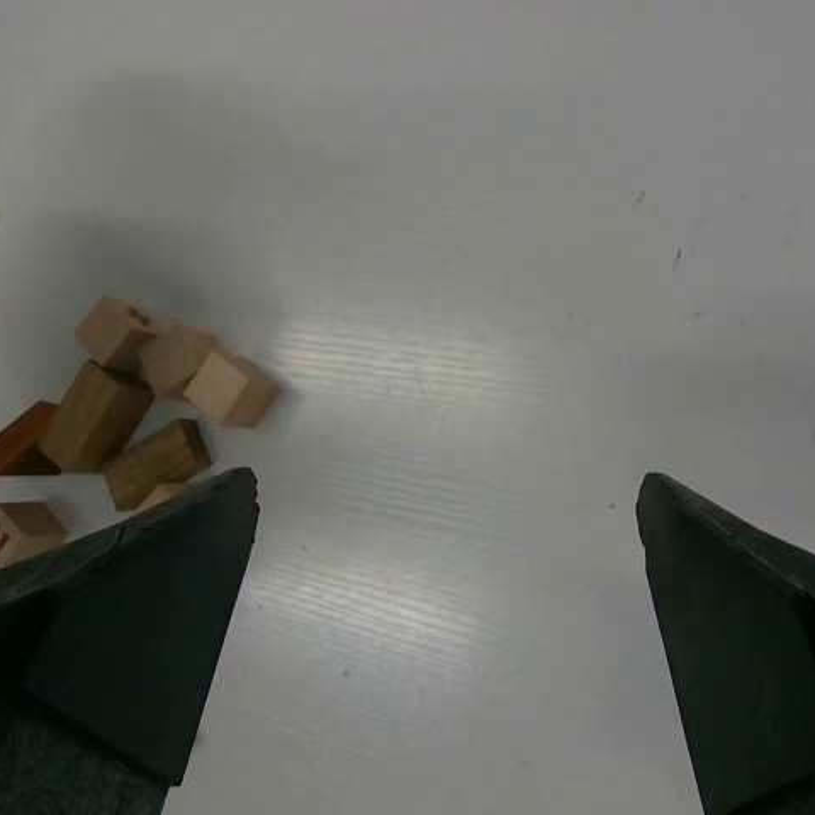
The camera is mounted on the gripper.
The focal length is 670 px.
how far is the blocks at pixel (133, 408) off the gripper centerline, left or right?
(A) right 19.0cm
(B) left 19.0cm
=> B
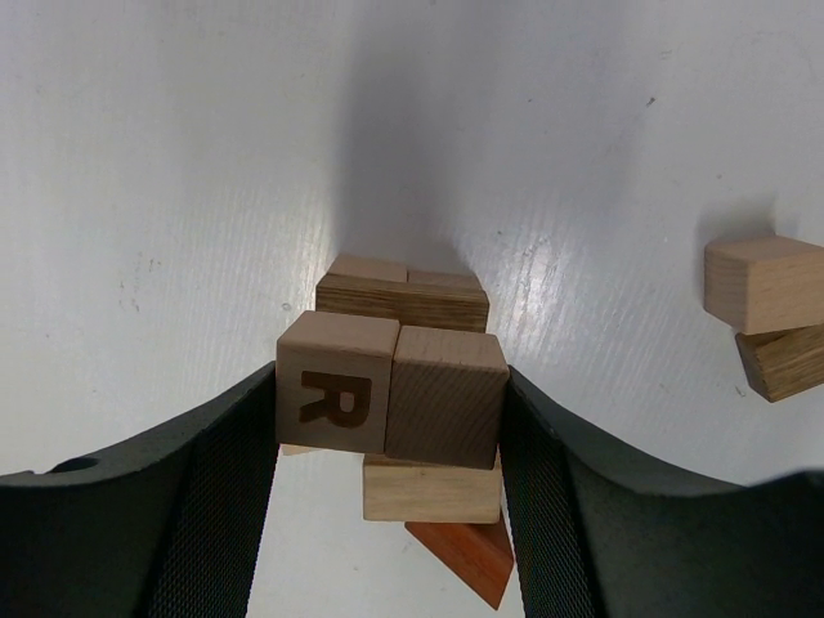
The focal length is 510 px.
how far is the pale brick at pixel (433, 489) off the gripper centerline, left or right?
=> Right 1.6cm.
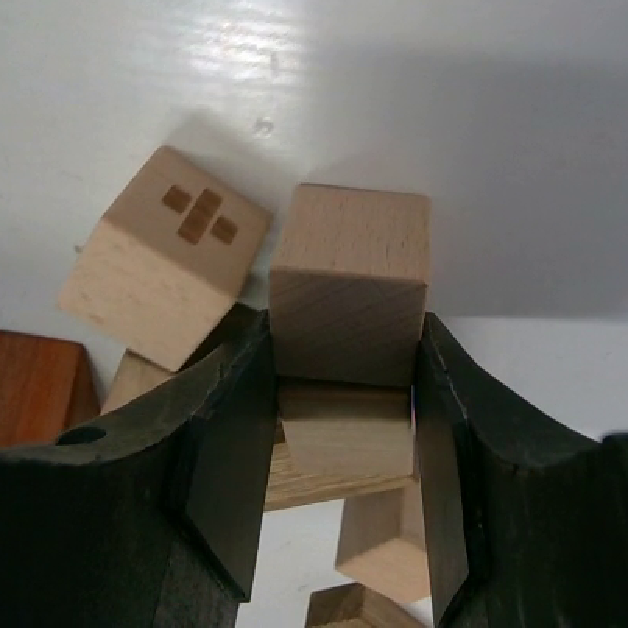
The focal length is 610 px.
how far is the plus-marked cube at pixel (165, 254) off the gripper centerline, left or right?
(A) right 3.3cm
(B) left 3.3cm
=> B
